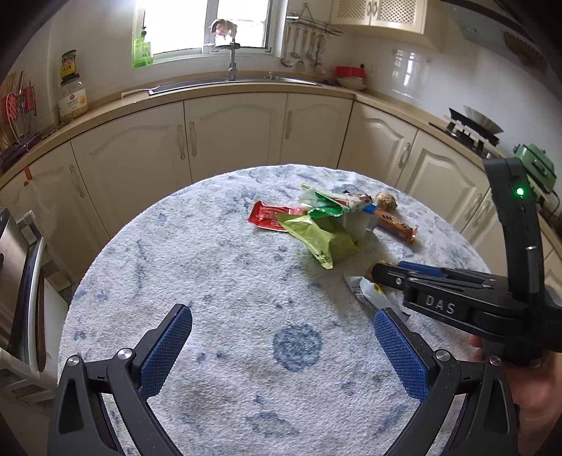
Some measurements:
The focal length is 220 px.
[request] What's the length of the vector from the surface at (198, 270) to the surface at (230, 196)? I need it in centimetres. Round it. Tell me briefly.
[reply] The distance of the surface at (198, 270) from the surface at (230, 196) is about 14cm.
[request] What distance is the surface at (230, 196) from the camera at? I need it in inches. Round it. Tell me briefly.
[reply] The camera is separated from the surface at (230, 196) by 13in.
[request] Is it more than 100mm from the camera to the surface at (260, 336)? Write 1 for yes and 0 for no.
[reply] 1
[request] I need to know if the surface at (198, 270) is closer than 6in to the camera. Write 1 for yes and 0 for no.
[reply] 0
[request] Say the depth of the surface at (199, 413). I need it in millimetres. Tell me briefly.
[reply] The surface at (199, 413) lies at roughly 130mm from the camera.
